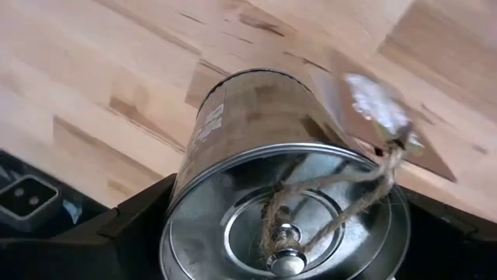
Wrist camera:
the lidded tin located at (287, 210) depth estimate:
2.9 in
